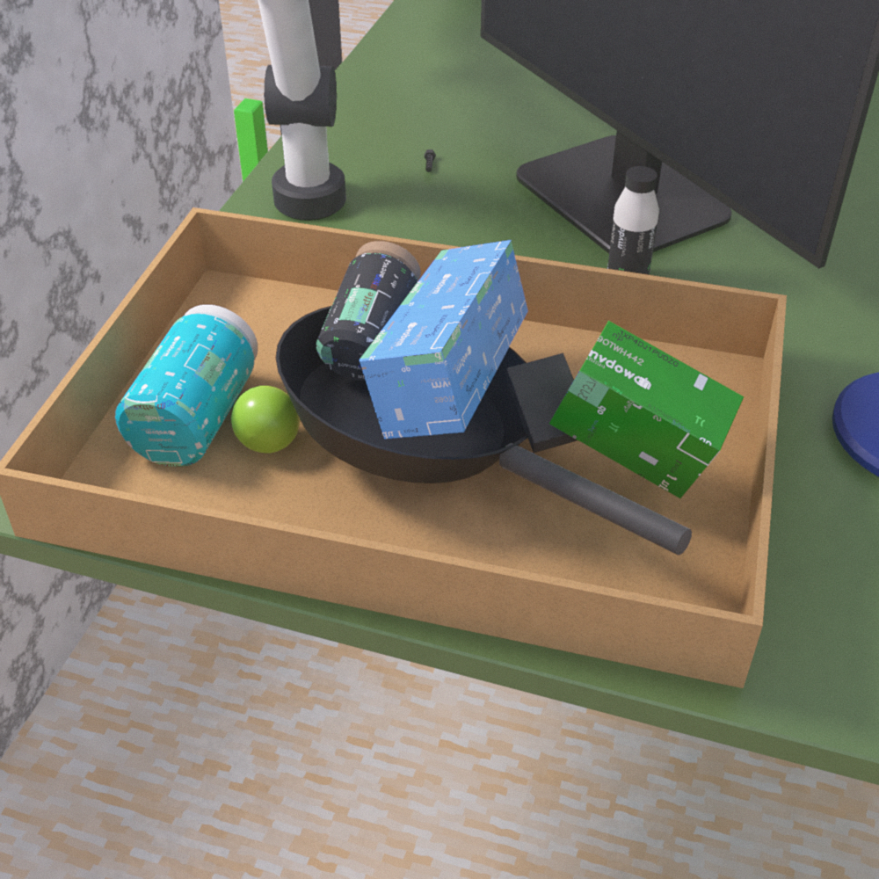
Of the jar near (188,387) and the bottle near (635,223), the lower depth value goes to the jar.
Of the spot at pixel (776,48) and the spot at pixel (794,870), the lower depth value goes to the spot at pixel (776,48).
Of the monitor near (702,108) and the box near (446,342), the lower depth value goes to the box.
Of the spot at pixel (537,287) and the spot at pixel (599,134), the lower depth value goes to the spot at pixel (537,287).
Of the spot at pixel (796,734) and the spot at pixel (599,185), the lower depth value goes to the spot at pixel (796,734).
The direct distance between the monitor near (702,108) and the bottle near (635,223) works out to 139 millimetres.
